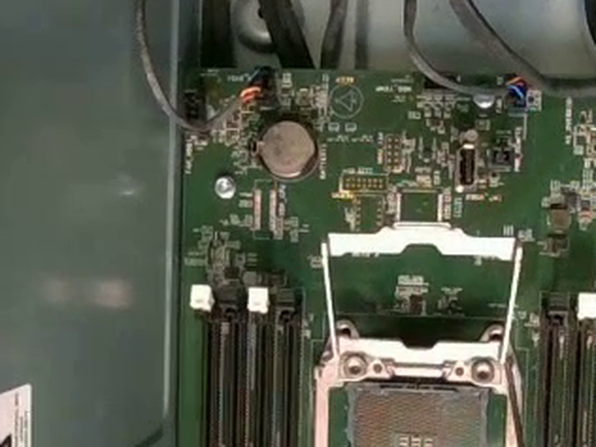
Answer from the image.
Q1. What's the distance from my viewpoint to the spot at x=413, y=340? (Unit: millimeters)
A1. approximately 272 mm

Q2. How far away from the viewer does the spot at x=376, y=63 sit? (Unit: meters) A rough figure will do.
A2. approximately 0.29 m

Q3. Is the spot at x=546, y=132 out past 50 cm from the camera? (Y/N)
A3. N

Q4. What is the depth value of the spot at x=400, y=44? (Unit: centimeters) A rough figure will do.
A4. approximately 29 cm

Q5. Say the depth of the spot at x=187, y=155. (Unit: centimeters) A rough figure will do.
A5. approximately 29 cm

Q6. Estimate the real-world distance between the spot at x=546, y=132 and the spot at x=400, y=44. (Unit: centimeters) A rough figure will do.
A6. approximately 7 cm

